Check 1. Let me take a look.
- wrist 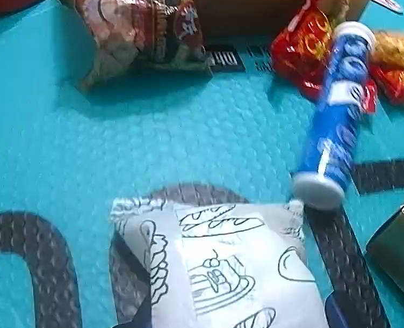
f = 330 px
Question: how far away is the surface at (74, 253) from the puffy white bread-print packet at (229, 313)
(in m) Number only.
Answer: 0.087

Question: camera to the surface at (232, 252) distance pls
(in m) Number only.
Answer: 0.102

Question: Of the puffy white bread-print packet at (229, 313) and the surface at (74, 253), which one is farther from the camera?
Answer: surface at (74, 253)

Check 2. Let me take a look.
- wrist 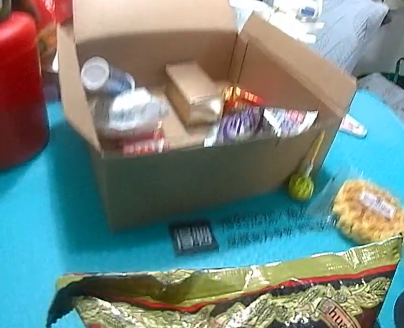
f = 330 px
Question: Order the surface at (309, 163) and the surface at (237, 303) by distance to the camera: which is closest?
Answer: surface at (237, 303)

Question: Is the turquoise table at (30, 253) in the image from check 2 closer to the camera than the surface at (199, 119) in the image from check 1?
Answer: no

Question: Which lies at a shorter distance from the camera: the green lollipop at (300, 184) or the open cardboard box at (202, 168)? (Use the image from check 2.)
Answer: open cardboard box

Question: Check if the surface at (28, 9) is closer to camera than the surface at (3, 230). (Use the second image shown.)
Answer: no

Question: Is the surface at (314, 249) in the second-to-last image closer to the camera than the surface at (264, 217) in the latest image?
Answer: yes

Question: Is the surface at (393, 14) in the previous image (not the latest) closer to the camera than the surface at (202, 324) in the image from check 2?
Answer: no

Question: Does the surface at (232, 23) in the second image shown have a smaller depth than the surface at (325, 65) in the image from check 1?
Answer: no

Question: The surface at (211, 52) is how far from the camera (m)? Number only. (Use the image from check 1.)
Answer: 0.242

